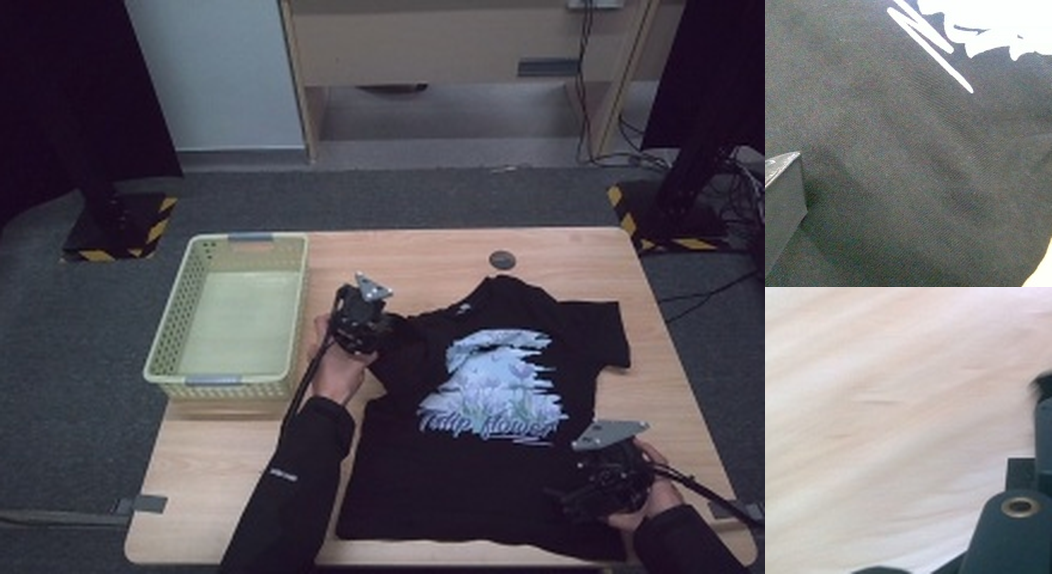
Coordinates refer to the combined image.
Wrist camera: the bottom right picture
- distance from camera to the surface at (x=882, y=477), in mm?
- Approx. 207 millimetres
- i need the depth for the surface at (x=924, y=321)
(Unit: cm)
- Approx. 24.3 centimetres
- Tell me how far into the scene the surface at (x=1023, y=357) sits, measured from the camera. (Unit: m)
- Approx. 0.217 metres
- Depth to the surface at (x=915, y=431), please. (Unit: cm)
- Approx. 21.4 centimetres
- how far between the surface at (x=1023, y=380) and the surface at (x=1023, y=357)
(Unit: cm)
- Approx. 1.4 centimetres
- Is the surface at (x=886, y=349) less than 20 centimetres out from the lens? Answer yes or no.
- No
